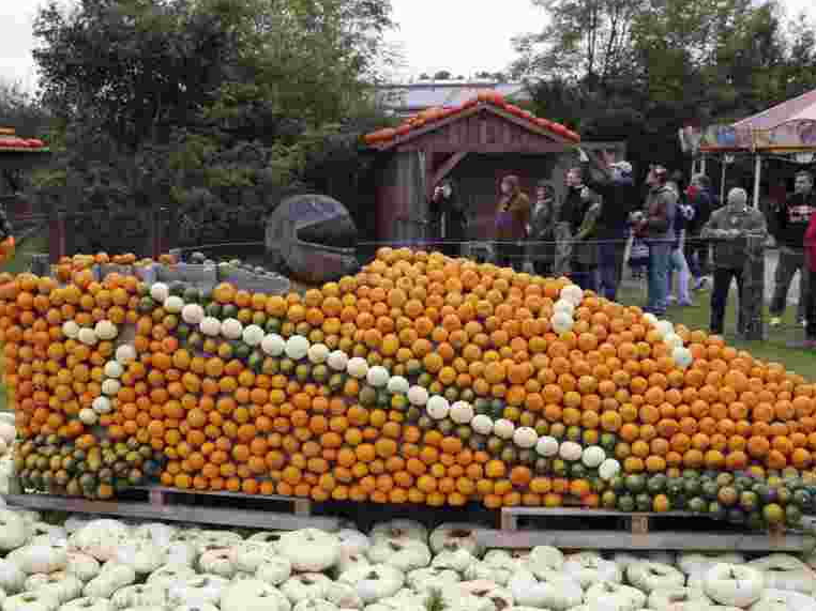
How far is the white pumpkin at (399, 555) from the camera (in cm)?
402.3
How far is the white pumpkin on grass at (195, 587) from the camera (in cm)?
358.8
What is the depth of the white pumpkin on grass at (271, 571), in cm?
377.7
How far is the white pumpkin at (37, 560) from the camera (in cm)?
390.4
